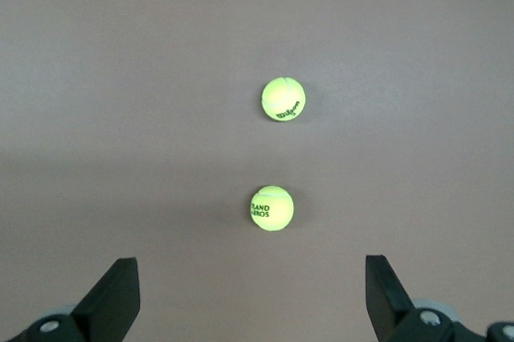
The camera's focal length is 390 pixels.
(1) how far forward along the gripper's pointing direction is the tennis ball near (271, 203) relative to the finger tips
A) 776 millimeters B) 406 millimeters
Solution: B) 406 millimeters
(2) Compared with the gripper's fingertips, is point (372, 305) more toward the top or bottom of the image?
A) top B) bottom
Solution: B) bottom
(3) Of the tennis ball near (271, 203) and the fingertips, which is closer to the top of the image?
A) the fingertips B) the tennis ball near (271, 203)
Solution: B) the tennis ball near (271, 203)
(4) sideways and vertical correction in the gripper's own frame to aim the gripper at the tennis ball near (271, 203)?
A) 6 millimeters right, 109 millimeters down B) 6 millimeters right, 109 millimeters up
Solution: A) 6 millimeters right, 109 millimeters down
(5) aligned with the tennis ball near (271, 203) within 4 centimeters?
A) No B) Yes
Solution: A) No
